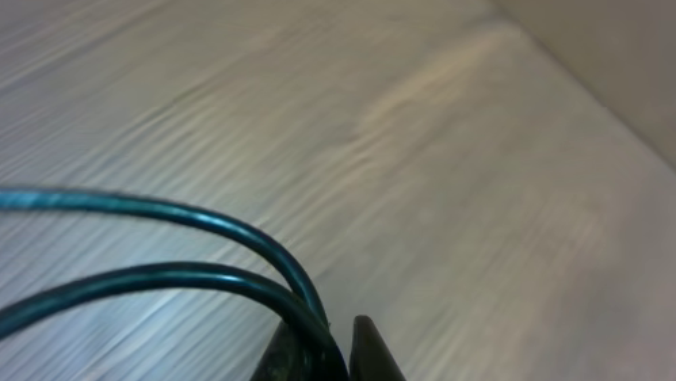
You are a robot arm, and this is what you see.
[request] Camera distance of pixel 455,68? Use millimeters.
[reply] 456 millimeters from the camera.
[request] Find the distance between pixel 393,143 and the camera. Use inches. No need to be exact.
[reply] The depth is 16 inches.
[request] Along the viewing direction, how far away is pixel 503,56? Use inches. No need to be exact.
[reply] Looks like 19 inches.
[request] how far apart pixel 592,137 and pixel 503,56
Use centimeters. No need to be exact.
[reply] approx 13 centimeters
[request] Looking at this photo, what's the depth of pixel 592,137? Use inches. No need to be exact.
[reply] Depth: 19 inches.
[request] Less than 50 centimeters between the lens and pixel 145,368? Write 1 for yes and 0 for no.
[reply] 1
